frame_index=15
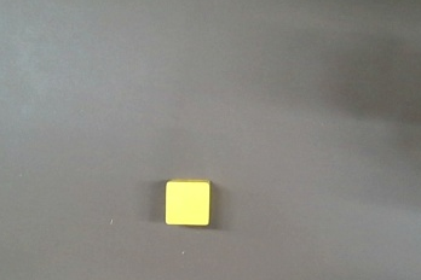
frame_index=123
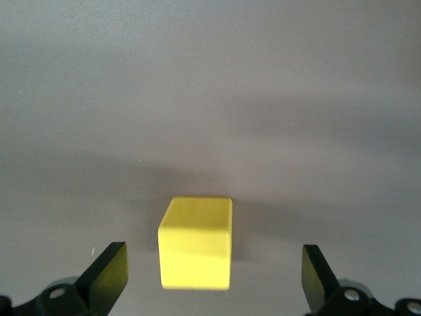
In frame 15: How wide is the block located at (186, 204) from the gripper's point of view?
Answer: 0.054 m.
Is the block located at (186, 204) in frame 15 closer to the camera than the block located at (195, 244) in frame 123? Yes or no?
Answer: No.
